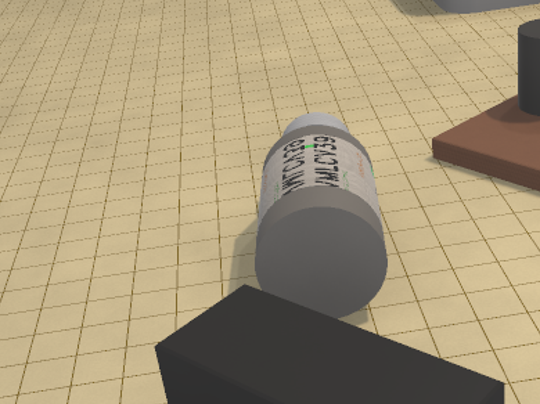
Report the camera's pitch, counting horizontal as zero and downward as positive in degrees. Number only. 27
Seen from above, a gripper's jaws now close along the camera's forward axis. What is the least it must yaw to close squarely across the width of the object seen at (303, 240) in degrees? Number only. 88
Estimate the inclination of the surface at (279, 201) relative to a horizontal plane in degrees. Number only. 34
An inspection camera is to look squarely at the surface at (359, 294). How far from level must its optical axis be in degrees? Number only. 0
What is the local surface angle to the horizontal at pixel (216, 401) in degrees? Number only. 90
